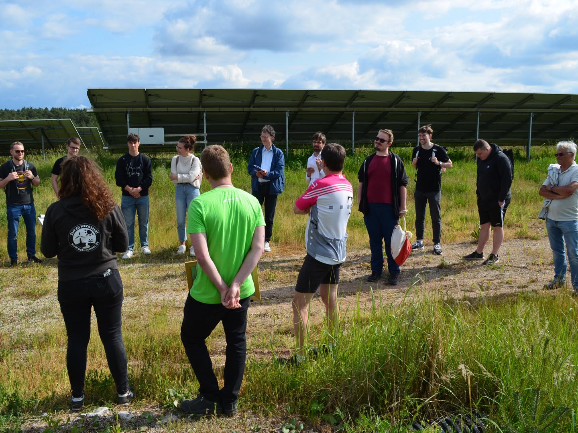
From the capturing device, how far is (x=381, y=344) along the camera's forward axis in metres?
3.74

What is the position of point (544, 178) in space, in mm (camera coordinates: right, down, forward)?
(8504, -1277, 16242)

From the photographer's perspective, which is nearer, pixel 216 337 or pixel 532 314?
pixel 532 314

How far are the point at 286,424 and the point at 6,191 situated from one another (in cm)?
710

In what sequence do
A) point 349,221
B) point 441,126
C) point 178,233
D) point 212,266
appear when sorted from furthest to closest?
point 441,126 → point 349,221 → point 178,233 → point 212,266

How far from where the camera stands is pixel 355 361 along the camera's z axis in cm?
373

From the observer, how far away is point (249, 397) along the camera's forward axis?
374 centimetres

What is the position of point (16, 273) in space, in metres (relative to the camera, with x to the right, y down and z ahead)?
(-4.45, 0.93, 7.82)

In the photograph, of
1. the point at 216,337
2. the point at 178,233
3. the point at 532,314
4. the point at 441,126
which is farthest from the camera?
the point at 441,126

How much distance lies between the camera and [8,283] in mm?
7345

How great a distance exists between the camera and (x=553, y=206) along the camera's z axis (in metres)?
6.36

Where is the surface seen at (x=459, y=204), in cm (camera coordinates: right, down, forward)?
(460, -33, 1314)

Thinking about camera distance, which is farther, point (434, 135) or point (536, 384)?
point (434, 135)

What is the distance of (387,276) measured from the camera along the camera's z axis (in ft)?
25.0

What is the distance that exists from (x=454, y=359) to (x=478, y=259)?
5.33 metres

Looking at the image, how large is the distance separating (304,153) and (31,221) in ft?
33.9

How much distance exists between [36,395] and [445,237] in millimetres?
8612

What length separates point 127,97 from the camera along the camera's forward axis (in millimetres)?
14916

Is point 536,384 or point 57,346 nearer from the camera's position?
point 536,384

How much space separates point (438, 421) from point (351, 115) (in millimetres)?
15606

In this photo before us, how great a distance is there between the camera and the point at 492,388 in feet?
11.7

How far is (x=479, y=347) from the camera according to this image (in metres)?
3.74

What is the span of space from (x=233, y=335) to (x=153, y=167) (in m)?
12.2
